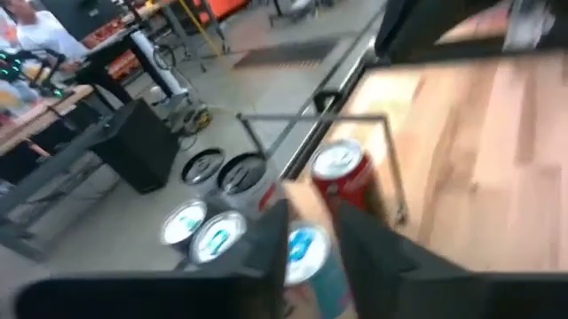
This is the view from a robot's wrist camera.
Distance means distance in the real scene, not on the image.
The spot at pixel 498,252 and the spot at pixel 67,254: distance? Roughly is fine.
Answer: 108 inches
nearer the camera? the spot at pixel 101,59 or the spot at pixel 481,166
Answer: The spot at pixel 481,166
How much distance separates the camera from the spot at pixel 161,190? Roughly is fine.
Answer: 91 inches
